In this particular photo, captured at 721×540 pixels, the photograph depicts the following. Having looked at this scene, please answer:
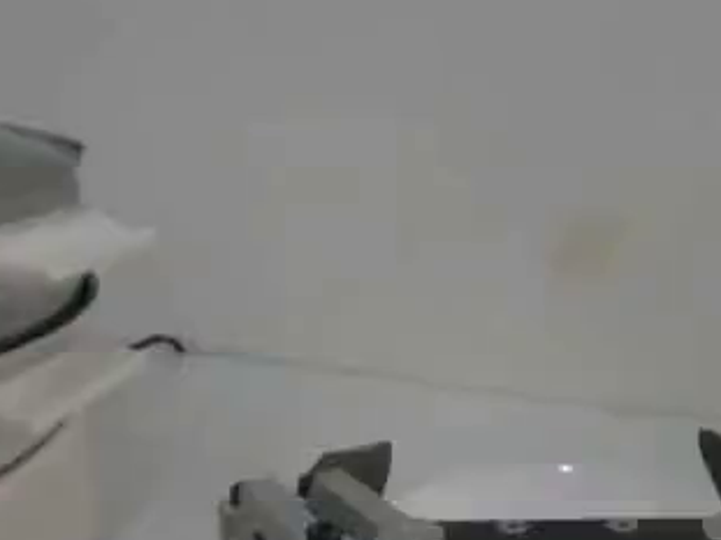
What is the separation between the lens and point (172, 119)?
0.702 meters

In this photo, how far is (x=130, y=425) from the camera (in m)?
0.605

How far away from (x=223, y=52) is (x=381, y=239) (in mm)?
206

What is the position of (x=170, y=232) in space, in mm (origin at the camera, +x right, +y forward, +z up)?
(-165, 726, 33)

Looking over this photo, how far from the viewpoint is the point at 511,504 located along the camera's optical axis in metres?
0.452

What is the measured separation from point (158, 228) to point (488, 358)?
0.319m

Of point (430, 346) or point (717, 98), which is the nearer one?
point (717, 98)

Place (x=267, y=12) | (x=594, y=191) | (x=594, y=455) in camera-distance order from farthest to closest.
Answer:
1. (x=267, y=12)
2. (x=594, y=191)
3. (x=594, y=455)

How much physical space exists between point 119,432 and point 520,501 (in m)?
0.303

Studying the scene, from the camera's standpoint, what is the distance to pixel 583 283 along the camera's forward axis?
0.619m

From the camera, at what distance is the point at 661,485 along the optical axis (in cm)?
47.4

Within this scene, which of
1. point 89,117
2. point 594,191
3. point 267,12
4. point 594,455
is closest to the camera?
point 594,455

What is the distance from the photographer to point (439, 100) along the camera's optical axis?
2.048ft

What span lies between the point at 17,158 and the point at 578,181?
402 mm

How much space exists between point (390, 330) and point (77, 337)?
33.4cm

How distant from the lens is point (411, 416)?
613 mm

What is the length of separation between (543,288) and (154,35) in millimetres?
396

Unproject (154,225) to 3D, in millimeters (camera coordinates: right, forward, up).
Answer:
(-179, 730, 40)

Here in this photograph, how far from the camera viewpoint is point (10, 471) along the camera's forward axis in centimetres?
36.5

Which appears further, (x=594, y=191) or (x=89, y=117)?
(x=89, y=117)

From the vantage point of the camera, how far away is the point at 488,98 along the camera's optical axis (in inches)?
24.04

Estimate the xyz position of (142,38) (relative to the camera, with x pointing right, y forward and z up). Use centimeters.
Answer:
(-18.1, 69.4, 19.8)

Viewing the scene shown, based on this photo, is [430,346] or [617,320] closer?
[617,320]
